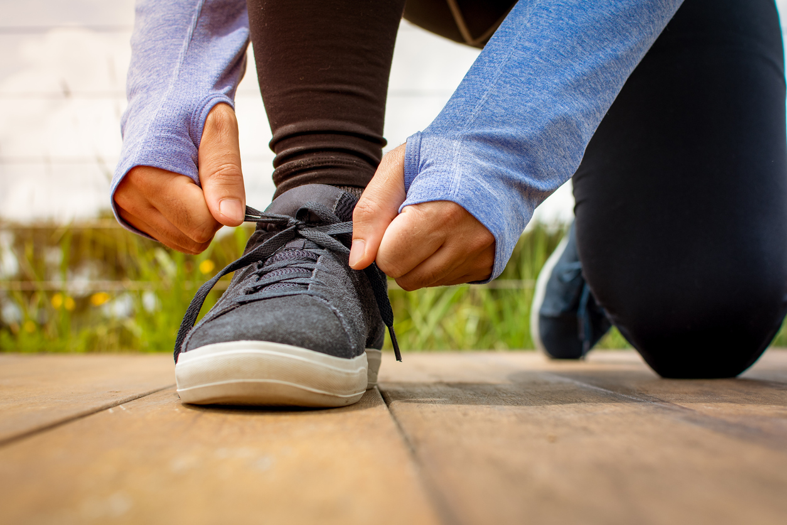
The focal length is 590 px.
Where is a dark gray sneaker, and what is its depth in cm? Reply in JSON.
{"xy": [290, 313], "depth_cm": 31.8}
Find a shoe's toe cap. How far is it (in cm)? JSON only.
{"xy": [279, 325], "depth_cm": 30.5}
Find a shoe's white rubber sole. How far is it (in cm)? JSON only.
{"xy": [272, 375], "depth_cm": 29.3}
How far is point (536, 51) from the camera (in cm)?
36.0
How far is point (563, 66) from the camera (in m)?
0.360
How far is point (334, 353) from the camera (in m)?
0.313
